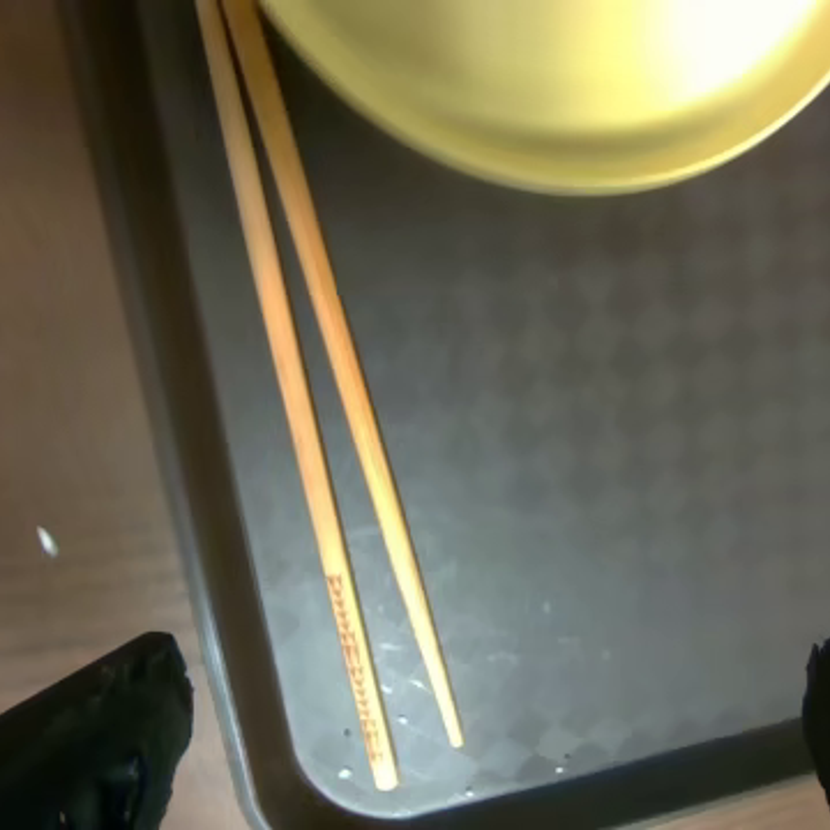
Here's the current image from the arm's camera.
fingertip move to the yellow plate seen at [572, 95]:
right 2.3 centimetres; up 6.1 centimetres; forward 15.4 centimetres
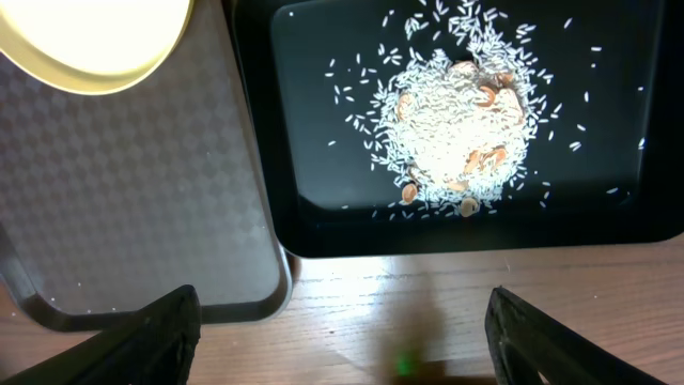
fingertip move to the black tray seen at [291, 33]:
left 3.5 centimetres; up 7.1 centimetres; forward 19.7 centimetres
